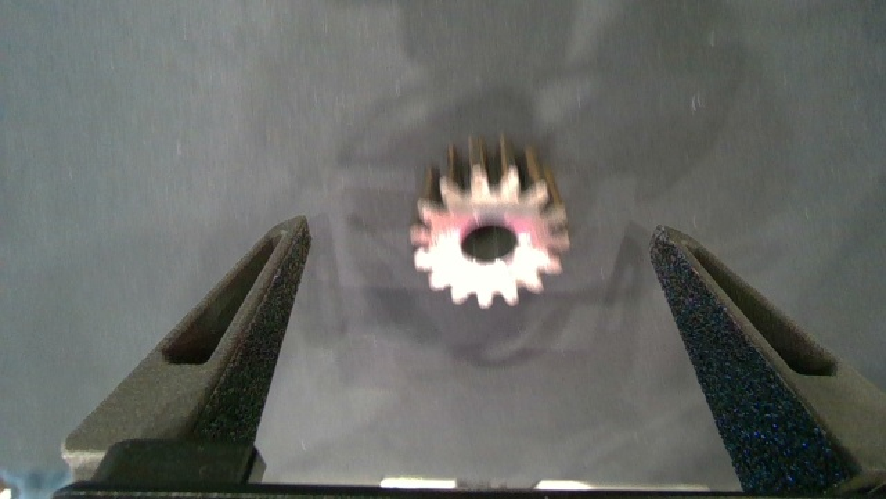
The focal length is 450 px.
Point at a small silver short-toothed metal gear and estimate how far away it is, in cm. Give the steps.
Pixel: (487, 234)
Opposite edges: (479, 138), (495, 294)
Size in the image = √((495 - 479)² + (294 - 138)²) = 157 px
Actual size ≈ 4.5 cm
Depth = focal length · actual size / size in the image = 450 · 4.5 / 157 = 12.9 cm
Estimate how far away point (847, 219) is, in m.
0.142
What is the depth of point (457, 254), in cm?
12.3
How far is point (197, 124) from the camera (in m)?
0.128
